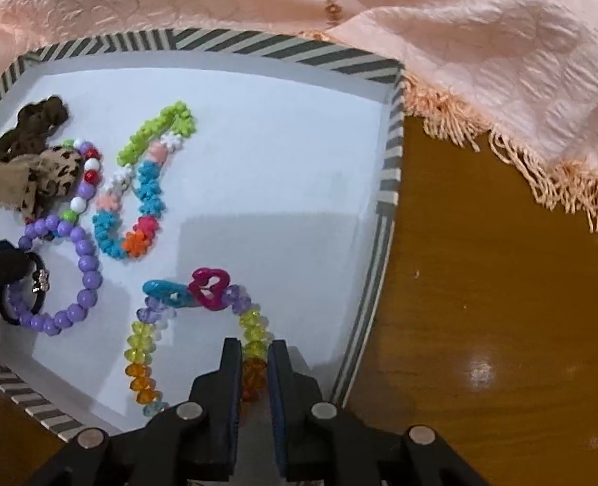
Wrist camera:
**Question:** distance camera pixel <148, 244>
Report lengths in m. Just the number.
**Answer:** 0.142

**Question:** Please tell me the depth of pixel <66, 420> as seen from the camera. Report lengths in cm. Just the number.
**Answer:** 9.1

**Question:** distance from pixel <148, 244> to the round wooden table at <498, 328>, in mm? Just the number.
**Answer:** 184

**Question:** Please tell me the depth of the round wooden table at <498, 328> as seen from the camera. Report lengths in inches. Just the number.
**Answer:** 5.5

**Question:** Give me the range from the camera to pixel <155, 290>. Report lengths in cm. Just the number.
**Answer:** 12.1

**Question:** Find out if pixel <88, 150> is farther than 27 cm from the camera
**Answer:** No

